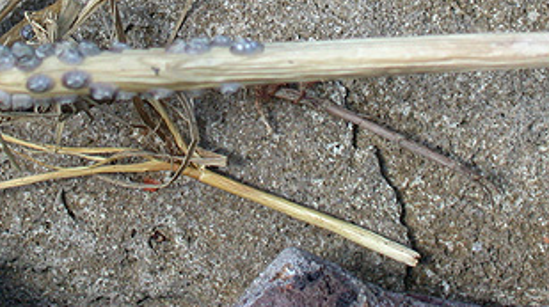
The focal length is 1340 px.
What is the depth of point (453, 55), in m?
0.202
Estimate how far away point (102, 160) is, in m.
0.256
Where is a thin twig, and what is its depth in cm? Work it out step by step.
Location: (375, 130)
Opposite edges: (276, 89), (484, 178)
Span in pixels = sqrt((484 - 276)**2 + (178 - 89)**2) = 226 px
Actual span ~ 4.4 cm
Depth = focal length * actual span / span in pixels = 1340 * 4.4 / 226 = 26.1 cm
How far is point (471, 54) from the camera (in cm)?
20.2
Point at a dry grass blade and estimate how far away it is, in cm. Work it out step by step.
Location: (310, 215)
Opposite edges: (185, 169), (416, 258)
Span in pixels = sqrt((416 - 185)**2 + (258 - 169)**2) = 248 px
Actual span ~ 4.7 cm
Depth = focal length * actual span / span in pixels = 1340 * 4.7 / 248 = 25.4 cm
